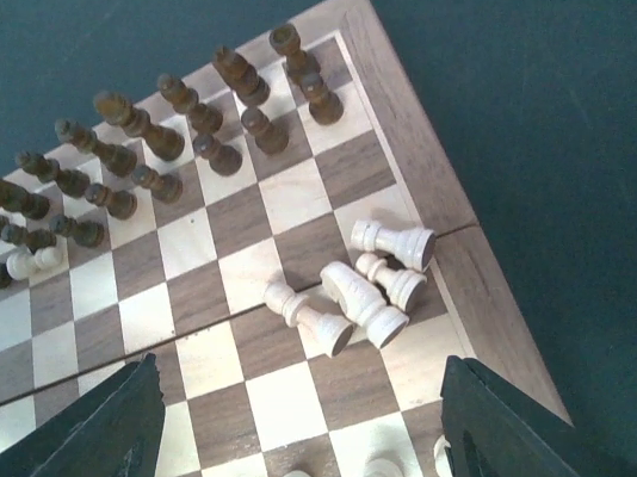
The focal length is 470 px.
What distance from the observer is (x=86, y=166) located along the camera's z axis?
0.889 ft

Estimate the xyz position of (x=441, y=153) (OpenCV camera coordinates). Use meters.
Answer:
(0.053, -0.037, 0.203)

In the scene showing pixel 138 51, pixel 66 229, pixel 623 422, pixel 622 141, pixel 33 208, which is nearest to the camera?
pixel 623 422

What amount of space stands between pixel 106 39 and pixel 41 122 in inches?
3.10

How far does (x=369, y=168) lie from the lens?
0.212m

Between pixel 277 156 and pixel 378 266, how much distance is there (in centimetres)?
7.9

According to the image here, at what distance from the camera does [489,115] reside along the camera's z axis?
0.226 metres

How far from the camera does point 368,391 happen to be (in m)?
0.189

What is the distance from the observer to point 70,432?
62mm

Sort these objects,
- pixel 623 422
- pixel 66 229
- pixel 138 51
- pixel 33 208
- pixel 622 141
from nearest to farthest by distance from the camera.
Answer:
1. pixel 623 422
2. pixel 622 141
3. pixel 66 229
4. pixel 33 208
5. pixel 138 51

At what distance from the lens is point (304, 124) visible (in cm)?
22.8

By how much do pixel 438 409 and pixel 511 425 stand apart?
0.119 metres

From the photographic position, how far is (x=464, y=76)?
23.5cm

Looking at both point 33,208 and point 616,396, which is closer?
point 616,396

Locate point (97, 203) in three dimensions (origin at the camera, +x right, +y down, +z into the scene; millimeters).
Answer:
(-113, -18, 231)

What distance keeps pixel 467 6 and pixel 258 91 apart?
0.389 ft

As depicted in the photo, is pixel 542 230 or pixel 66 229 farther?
pixel 66 229

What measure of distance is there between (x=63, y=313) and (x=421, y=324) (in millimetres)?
190

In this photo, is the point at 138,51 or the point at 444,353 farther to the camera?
the point at 138,51

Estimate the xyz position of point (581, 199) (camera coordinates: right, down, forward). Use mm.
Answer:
(112, -17, 205)

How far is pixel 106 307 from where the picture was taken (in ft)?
0.785

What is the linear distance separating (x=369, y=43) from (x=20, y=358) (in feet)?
0.825

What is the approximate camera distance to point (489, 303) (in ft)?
0.598
